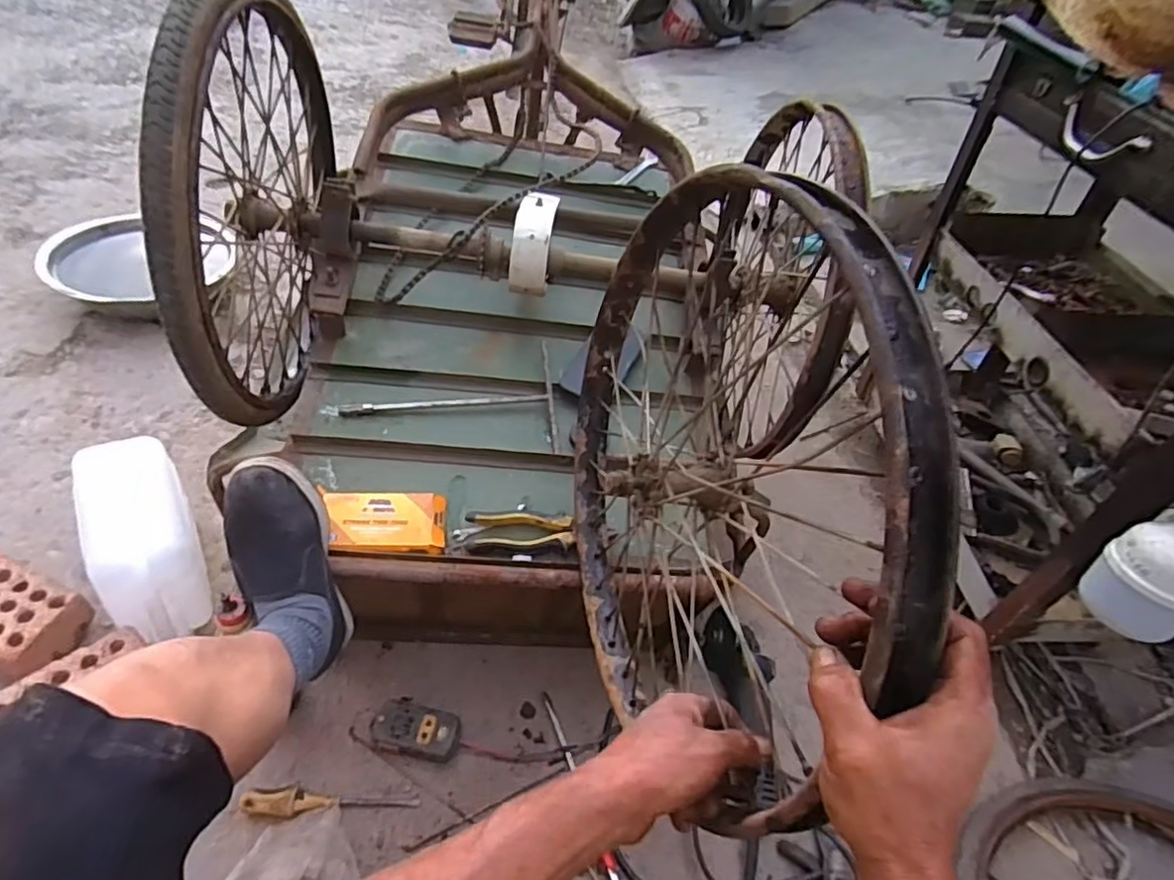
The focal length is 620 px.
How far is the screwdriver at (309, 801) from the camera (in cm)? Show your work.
Opposite edges: (243, 811), (416, 797)
Physical size parallel to the image plane: about 22.3 cm
Size in pixels = sqrt((416 - 243)^2 + (811 - 797)^2) = 174 px
Depth = focal length * physical size / size in pixels = 620 * 22.3 / 174 = 79.5 cm
